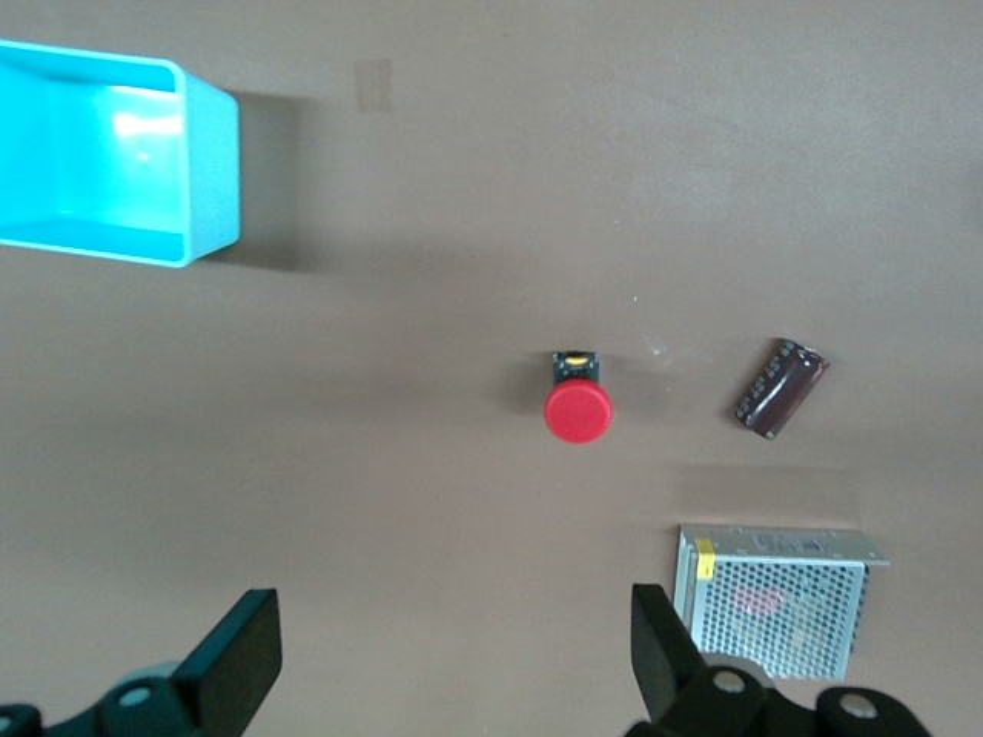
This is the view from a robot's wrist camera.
Which of the red button at (578, 410) or the dark capacitor at (796, 367) would a right-to-left scan of the image pass over second?

the red button

To list the red button at (578, 410) after the dark capacitor at (796, 367) when naming things across the image from one edge to the other, which edge, right or left, do you begin at?

right

